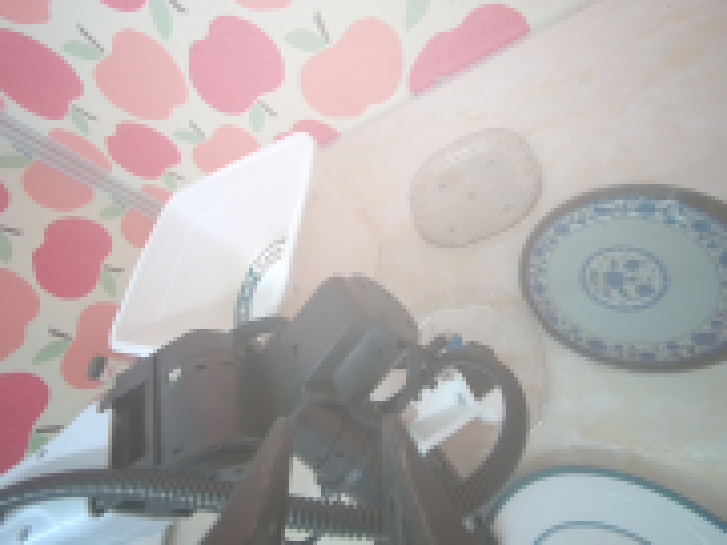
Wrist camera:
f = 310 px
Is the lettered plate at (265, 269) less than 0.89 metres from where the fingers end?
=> Yes
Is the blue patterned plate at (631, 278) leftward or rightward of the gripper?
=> Right
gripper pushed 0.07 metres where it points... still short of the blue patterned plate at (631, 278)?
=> Yes
